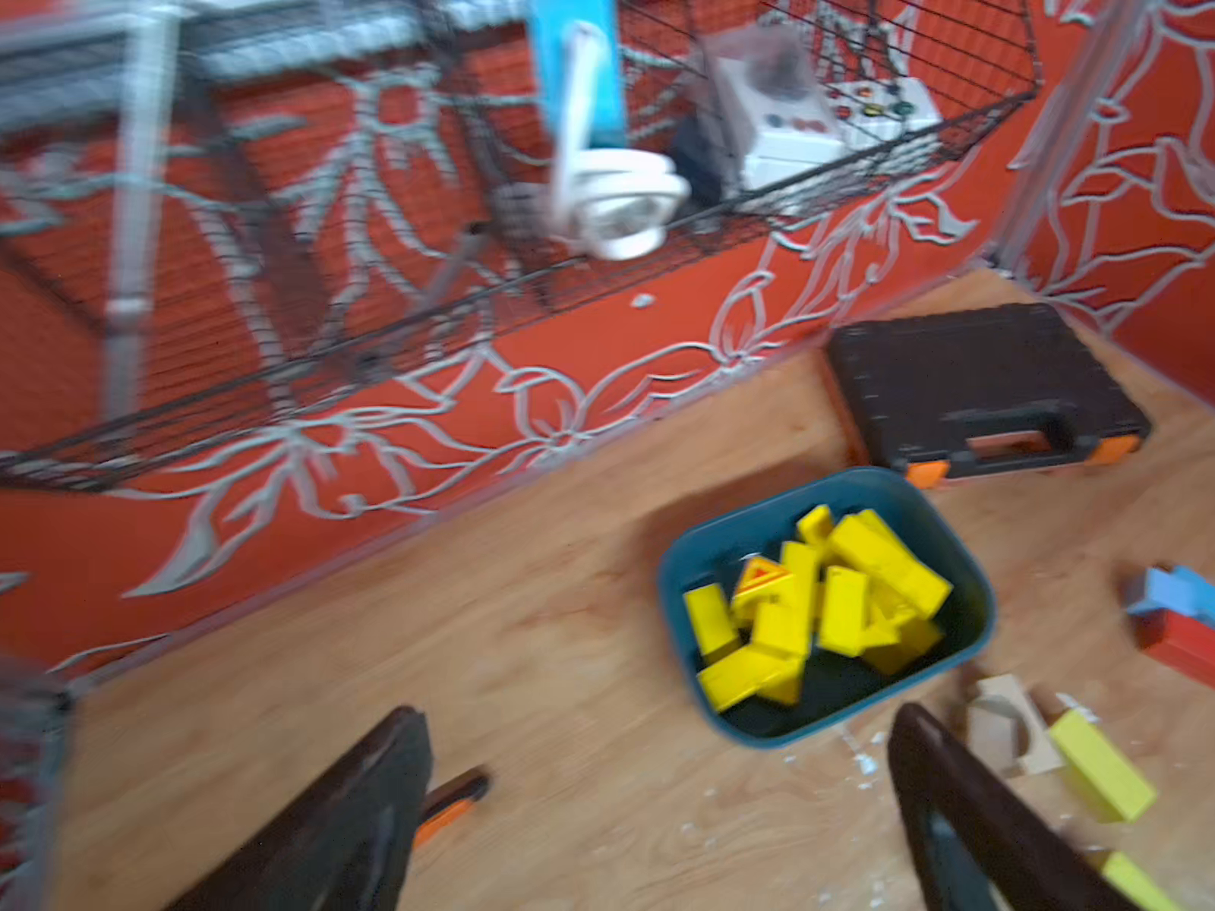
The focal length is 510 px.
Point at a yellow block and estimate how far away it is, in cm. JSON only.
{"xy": [1099, 773], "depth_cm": 34.7}
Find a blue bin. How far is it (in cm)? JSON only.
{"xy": [847, 685], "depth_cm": 41.5}
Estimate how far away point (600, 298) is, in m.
0.472
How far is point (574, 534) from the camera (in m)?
0.509
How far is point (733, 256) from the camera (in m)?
0.531
